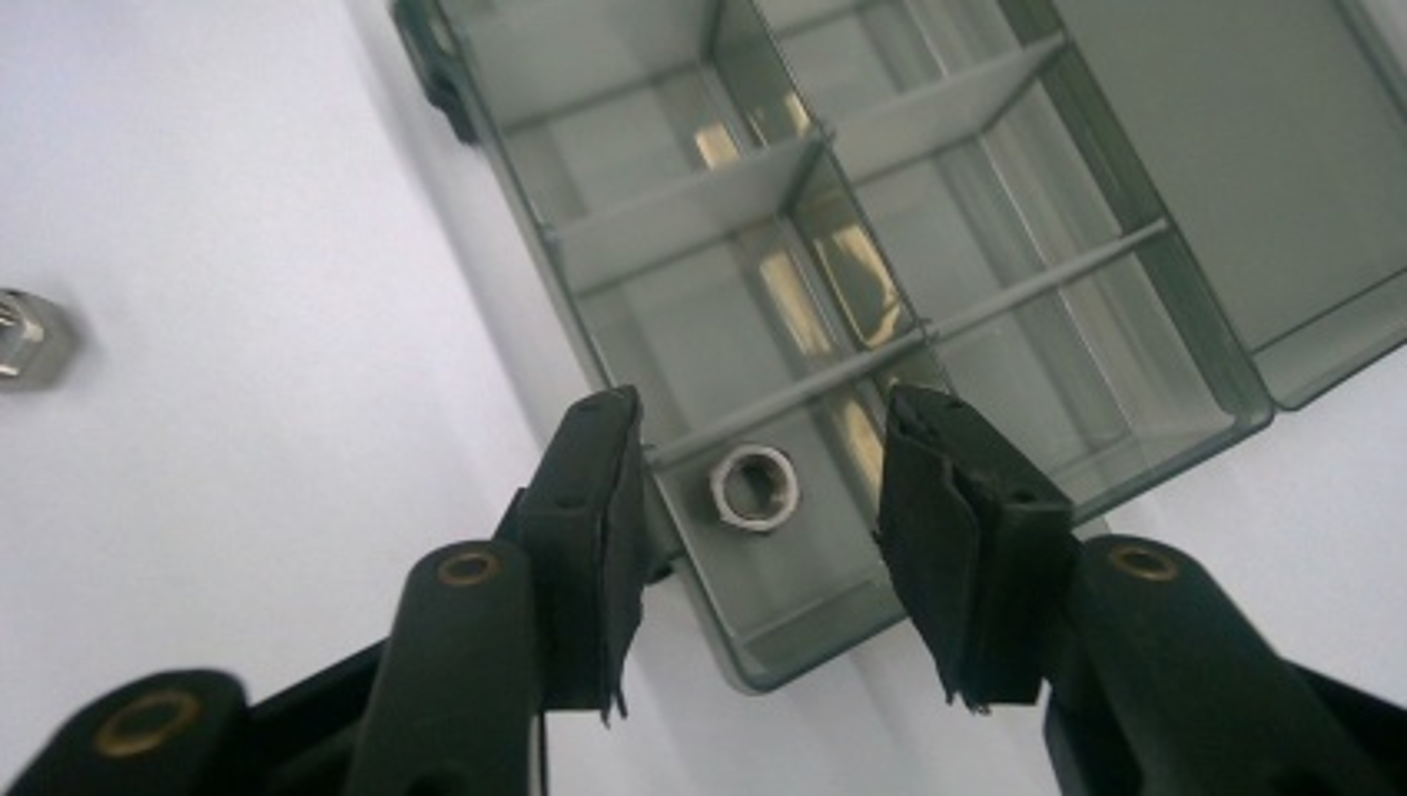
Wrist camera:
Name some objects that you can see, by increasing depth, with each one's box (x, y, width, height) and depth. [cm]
- gray plastic compartment box: [395, 0, 1012, 690]; 15.7 cm
- metal hex nut: [710, 444, 90, 90]; 17.4 cm

